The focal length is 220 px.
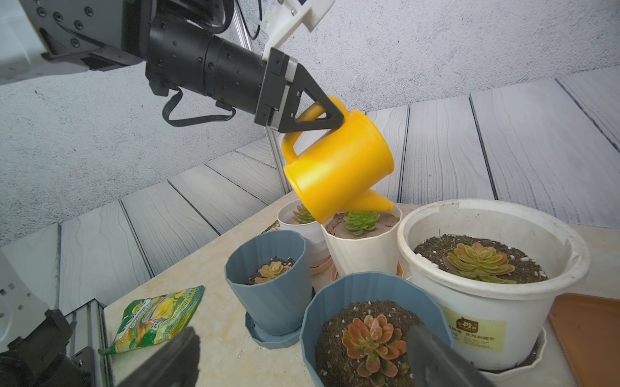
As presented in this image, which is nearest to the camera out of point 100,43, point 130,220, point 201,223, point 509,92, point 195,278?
point 100,43

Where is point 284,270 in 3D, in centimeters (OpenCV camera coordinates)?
(-3.5, 10.0, 36.6)

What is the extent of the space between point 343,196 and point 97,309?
2.145 ft

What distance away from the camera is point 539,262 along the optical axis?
0.791 feet

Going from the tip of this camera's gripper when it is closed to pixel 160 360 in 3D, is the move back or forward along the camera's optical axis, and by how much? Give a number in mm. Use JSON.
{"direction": "back", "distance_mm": 24}

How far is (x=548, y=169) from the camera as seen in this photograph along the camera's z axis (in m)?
0.410

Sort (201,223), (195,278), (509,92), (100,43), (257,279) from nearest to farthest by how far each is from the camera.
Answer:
(100,43)
(257,279)
(509,92)
(195,278)
(201,223)

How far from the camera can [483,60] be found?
16.54 inches

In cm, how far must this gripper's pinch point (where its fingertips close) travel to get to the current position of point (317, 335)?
16.5

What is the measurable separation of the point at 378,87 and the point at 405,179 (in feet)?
0.800

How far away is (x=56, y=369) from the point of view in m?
0.320

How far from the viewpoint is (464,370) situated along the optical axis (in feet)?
0.219

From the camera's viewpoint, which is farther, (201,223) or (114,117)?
(201,223)

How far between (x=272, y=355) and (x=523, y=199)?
1.848 feet

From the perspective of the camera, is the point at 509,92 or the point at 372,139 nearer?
the point at 372,139

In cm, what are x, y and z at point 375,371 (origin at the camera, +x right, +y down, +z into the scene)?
(6.2, 13.5, 19.0)

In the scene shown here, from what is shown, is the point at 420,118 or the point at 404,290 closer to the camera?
the point at 404,290

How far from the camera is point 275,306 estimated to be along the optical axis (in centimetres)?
31.1

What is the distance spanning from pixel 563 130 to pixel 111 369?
894 millimetres

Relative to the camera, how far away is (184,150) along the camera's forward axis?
0.724m

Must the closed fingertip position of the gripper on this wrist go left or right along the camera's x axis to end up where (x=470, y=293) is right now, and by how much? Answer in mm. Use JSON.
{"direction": "right", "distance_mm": 154}

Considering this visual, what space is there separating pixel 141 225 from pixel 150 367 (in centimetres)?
73.3

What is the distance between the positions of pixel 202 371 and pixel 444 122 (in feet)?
2.177

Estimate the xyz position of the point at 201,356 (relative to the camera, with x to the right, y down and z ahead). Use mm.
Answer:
(-175, 234, 364)

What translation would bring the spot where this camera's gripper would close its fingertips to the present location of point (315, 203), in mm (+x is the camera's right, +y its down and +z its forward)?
(11, -53, 169)

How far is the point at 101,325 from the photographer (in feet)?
1.582

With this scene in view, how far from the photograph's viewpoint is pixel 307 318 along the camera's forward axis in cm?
22.8
